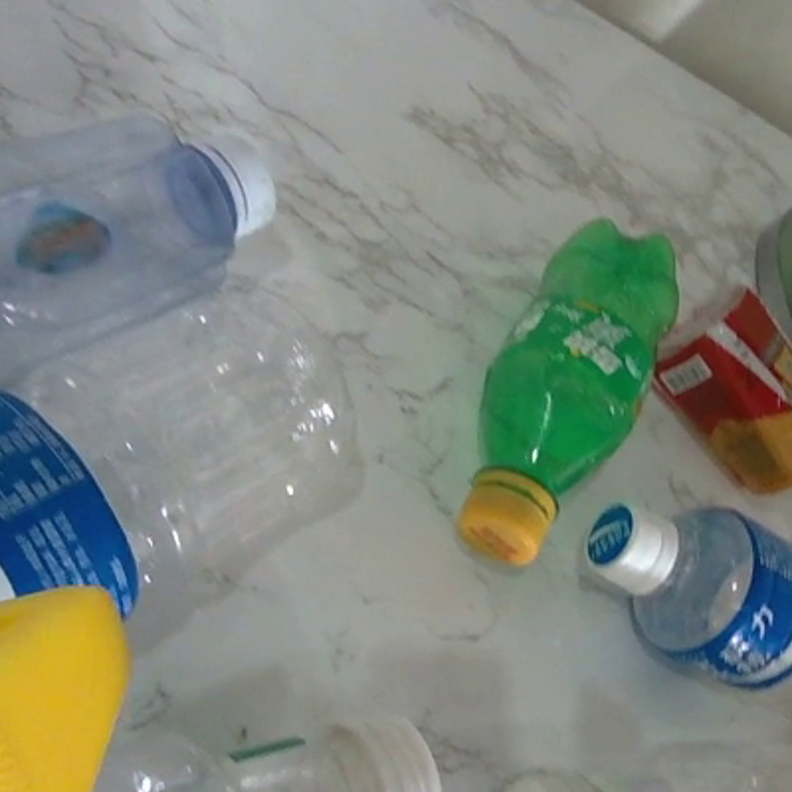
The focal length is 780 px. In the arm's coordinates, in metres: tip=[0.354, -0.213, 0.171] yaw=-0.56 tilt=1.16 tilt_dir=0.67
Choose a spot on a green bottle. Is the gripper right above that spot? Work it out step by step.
Green bottle: pixel (571, 375)
Spot straight below the gripper: (154, 737)
Gap right in the image ≈ 0.103 m
Gap up in the image ≈ 0.124 m
Image right, in the arm's axes = (cos(yaw), sin(yaw)) = (cos(-0.56), sin(-0.56)) = (0.847, -0.531)
Image up, in the arm's axes = (-sin(yaw), cos(yaw)) = (0.531, 0.847)
Move = gap right × image right + gap up × image up = 0.103 × (0.847, -0.531) + 0.124 × (0.531, 0.847) = (0.153, 0.050) m
Goal = tip + move = (0.354, -0.213) + (0.153, 0.050) = (0.507, -0.163) m
Distance to move = √(0.153² + 0.050²) = 0.161 m
Lined up (within 0.02 m)? 0.161 ≥ 0.02, so no
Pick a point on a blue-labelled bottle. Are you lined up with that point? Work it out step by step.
Blue-labelled bottle: pixel (729, 600)
Spot straight below the gripper: (154, 737)
Gap right in the image ≈ 0.174 m
Gap up in the image ≈ 0.055 m
Image right, in the arm's axes = (cos(yaw), sin(yaw)) = (cos(-0.56), sin(-0.56)) = (0.847, -0.531)
Image up, in the arm's axes = (-sin(yaw), cos(yaw)) = (0.531, 0.847)
Move = gap right × image right + gap up × image up = 0.174 × (0.847, -0.531) + 0.055 × (0.531, 0.847) = (0.177, -0.046) m
Goal = tip + move = (0.354, -0.213) + (0.177, -0.046) = (0.531, -0.259) m
Distance to move = √(0.177² + (-0.046)²) = 0.183 m
Lined up (within 0.02 m)? 0.183 ≥ 0.02, so no
